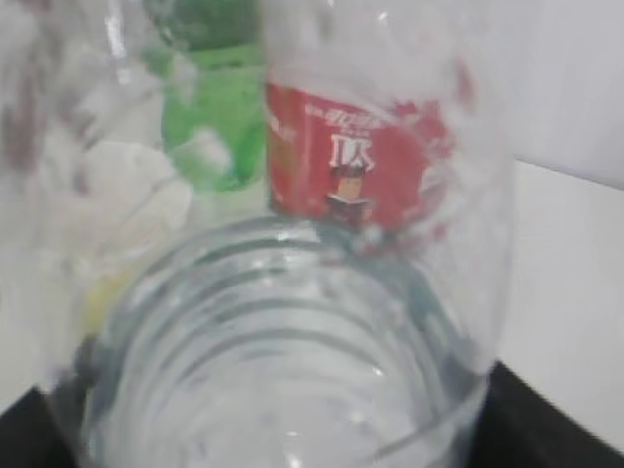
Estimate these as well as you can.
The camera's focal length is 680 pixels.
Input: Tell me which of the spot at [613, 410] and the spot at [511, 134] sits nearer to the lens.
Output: Going with the spot at [613, 410].
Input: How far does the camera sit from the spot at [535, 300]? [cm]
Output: About 38.7 centimetres from the camera.
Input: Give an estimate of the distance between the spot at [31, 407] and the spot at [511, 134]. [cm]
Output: Just about 43.4 centimetres.
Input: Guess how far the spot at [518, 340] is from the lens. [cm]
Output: Around 36.6 centimetres.
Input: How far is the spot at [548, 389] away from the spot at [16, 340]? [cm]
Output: That's roughly 27.9 centimetres.
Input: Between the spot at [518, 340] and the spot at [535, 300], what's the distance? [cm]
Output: 3.2 centimetres or so.
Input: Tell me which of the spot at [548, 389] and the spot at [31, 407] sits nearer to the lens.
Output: The spot at [31, 407] is nearer the lens.
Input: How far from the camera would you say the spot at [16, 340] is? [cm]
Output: 36.8 centimetres, roughly.
